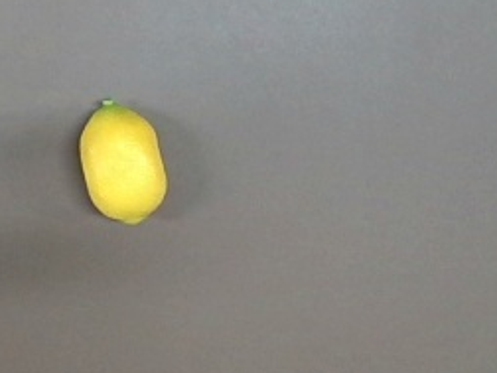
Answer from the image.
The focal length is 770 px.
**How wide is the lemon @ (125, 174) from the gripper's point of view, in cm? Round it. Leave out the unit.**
6

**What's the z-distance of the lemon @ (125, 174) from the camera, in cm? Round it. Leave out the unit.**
55

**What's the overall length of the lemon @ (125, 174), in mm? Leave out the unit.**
94

